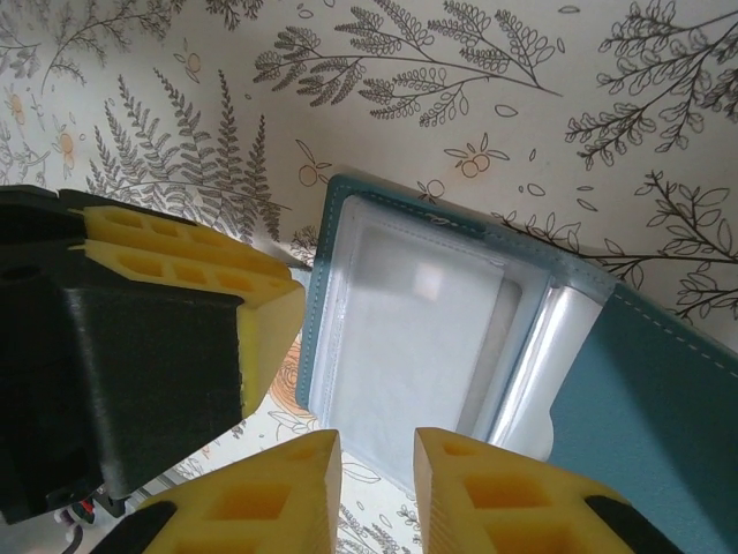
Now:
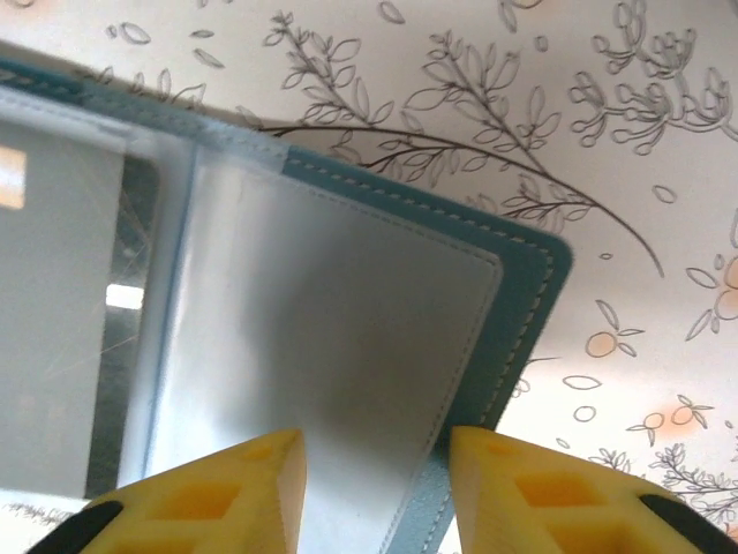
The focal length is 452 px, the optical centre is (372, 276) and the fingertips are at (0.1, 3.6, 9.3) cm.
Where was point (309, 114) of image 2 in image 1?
[669, 247]
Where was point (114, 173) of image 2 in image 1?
[494, 286]
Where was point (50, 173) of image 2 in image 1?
[455, 283]
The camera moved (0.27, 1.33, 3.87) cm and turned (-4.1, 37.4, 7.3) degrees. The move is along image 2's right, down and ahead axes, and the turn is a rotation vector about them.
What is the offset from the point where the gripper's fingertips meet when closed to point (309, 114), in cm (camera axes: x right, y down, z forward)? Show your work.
In image 1: (669, 247)
Lens distortion: small
With the camera's turn undone = (669, 247) rotated by (4.1, -37.4, -7.3) degrees = (334, 206)
Disparity in y = 206 - 114 = 92 px
Pixels from centre = 206 - 276 = -70 px
Depth = (focal length × move down - pixels from centre × move ahead) / disparity = (452 × 1.33 - (-70) × 3.87) / 92 = (601.16 - (-270.9)) / 92 = 872.06 / 92 = 9.5 cm
Right of the camera = (x - centre x) × depth / focal length = (309 - 372) × 9.5 / 452 = -1.3 cm
Down from the camera = (y - centre y) × depth / focal length = (114 - 276) × 9.5 / 452 = -3.4 cm
From the fingertips = (right, down, depth) - fingertips = (-1.3, -3.4, 9.5) - (0.1, 3.6, 9.3) = (-1.4, -7.0, 0.2) cm
If I closed now, would that point be between the fingertips? no
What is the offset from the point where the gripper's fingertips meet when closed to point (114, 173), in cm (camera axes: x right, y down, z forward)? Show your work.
In image 1: (494, 286)
Lens distortion: small
With the camera's turn undone = (494, 286) rotated by (4.1, -37.4, -7.3) degrees = (185, 256)
Disparity in y = 256 - 173 = 83 px
Pixels from centre = 256 - 276 = -20 px
Depth = (focal length × move down - pixels from centre × move ahead) / disparity = (452 × 1.33 - (-20) × 3.87) / 83 = (601.16 - (-77.4)) / 83 = 678.56 / 83 = 8.2 cm
Right of the camera = (x - centre x) × depth / focal length = (114 - 372) × 8.2 / 452 = -4.7 cm
Down from the camera = (y - centre y) × depth / focal length = (173 - 276) × 8.2 / 452 = -1.9 cm
From the fingertips = (right, down, depth) - fingertips = (-4.7, -1.9, 8.2) - (0.1, 3.6, 9.3) = (-4.8, -5.5, -1.1) cm
If I closed now, would that point be between the fingertips? no
